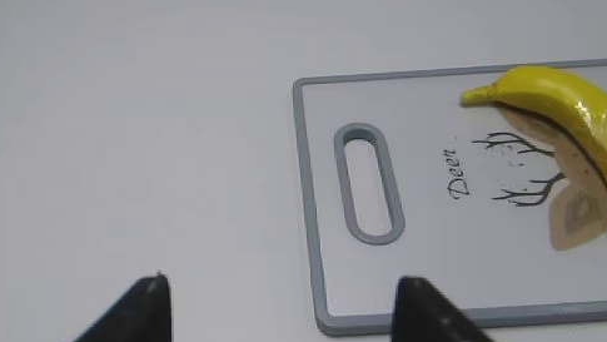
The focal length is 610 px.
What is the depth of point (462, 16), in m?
0.580
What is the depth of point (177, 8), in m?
0.622
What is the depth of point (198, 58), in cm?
56.6
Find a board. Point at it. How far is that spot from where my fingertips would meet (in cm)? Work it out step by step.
Where the fingertips would meet: pixel (281, 326), depth ≈ 12.0 cm
Board: pixel (498, 212), depth ≈ 42.7 cm
Forward = object depth − fingertip depth = 42.7 − 12.0 = 30.7 cm
Right of the fingertips ≈ 15.6 cm
Down from the fingertips ≈ 0.3 cm
Distance = √(forward² + right² + down²) = √(30.7² + 15.6² + 0.3²) = 34.4 cm
